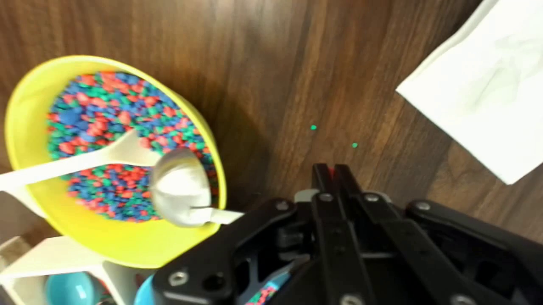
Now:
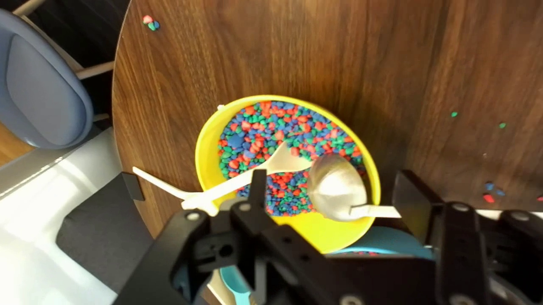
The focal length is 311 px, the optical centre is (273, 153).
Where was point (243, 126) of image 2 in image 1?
[80, 99]
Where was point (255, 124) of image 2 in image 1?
[95, 99]
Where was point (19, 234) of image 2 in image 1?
out of view
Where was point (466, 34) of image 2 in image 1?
[327, 46]
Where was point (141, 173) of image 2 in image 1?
out of view
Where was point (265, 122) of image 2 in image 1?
[107, 97]
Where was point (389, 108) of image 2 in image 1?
[253, 111]
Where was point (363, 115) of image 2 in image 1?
[227, 115]
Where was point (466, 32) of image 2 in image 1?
[326, 44]
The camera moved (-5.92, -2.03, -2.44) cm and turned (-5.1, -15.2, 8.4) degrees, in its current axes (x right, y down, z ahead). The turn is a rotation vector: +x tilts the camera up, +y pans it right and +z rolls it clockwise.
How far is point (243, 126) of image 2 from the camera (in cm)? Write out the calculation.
Same point in image 1: (80, 99)
Lens distortion: small
Without the rotation = (80, 99) rotated by (5.1, 15.2, -8.4) degrees = (171, 98)
Shift in x = 171 − 243 = -72 px
Pixels from centre = 171 − 273 = -102 px
Depth = (focal length × move right − pixels from centre × move ahead) / shift = (311 × (-5.92) − (-102) × (-2.44)) / (-72) = (-1841.12 − 248.88) / (-72) = -2090 / (-72) = 29.0 cm
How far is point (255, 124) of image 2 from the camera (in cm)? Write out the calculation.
Same point in image 1: (95, 99)
Lens distortion: small
Without the rotation = (95, 99) rotated by (5.1, 15.2, -8.4) degrees = (183, 96)
Shift in x = 183 − 255 = -72 px
Pixels from centre = 183 − 273 = -90 px
Depth = (focal length × move right − pixels from centre × move ahead) / shift = (311 × (-5.92) − (-90) × (-2.44)) / (-72) = (-1841.12 − 219.6) / (-72) = -2060.72 / (-72) = 28.6 cm
